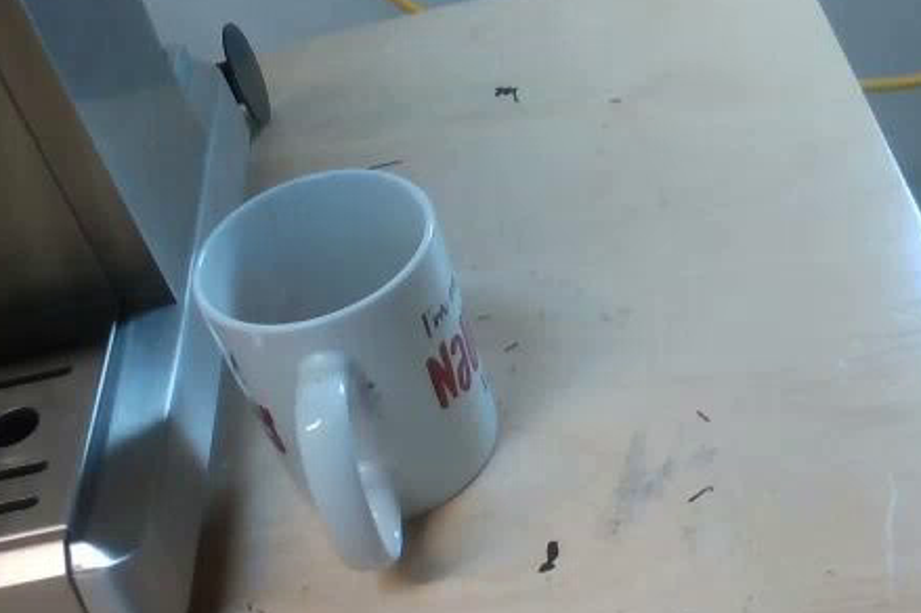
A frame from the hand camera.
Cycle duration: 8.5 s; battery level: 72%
<question>Give an estimate of the overall length of the white mug seen at (355, 351).</question>
<answer>0.123 metres.</answer>
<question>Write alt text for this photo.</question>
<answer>A white mug with red and black lettering stands on a worn, pale tabletop beside a metal appliance.</answer>
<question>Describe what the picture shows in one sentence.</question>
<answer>An upright mug with printed writing sits on a light, marked table next to a shiny metal machine, with a bit of yellow cable visible beyond the table.</answer>
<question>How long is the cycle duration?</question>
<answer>The cycle duration is 8.5 s.</answer>
<question>From this photo, how wide is the white mug seen at (355, 351)?</question>
<answer>0.078 metres.</answer>
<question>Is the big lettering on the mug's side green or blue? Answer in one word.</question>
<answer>Red</answer>
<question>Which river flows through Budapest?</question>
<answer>The Danube</answer>
